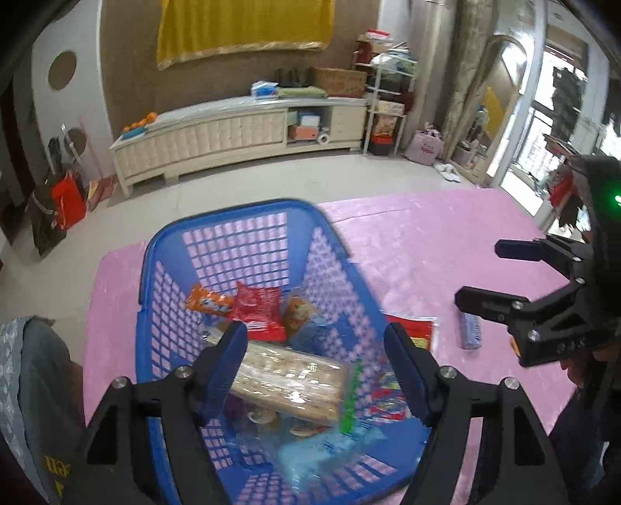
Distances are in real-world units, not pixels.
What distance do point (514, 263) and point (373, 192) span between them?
965 mm

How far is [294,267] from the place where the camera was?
0.923ft

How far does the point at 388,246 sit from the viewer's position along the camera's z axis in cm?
38.6

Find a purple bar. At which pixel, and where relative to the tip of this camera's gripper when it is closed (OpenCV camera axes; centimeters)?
(471, 330), offset (21.8, 6.3, 13.5)

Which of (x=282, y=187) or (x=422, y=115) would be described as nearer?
(x=282, y=187)

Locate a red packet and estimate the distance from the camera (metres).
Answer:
(257, 306), 0.243 metres

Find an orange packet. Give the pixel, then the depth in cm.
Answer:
[207, 301], 24.0 cm

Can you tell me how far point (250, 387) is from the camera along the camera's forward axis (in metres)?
0.17

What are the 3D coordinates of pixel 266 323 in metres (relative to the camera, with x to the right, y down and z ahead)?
(-0.046, 0.063, 0.227)

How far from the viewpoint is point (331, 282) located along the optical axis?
0.21 meters

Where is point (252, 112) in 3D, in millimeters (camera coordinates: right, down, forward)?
(-347, -832, 1131)

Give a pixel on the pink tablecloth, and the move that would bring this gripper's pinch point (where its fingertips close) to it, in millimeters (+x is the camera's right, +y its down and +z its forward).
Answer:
(427, 248), offset (202, -55, 259)

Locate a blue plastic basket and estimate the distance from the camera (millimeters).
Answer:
(248, 217), 228 millimeters

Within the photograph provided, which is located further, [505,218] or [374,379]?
[505,218]

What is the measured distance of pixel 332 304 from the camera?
0.21m

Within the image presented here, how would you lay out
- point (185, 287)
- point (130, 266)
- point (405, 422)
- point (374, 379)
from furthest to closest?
point (130, 266) > point (185, 287) > point (374, 379) > point (405, 422)

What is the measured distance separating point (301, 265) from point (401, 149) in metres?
1.78

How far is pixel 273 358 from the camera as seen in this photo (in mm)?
196

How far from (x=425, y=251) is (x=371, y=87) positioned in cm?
142.0

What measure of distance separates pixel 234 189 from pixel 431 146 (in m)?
1.43

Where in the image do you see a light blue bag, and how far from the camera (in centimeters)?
(326, 450), 12.1 centimeters

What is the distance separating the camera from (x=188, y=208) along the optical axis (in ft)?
3.50

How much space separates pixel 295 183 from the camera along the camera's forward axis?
4.121 feet
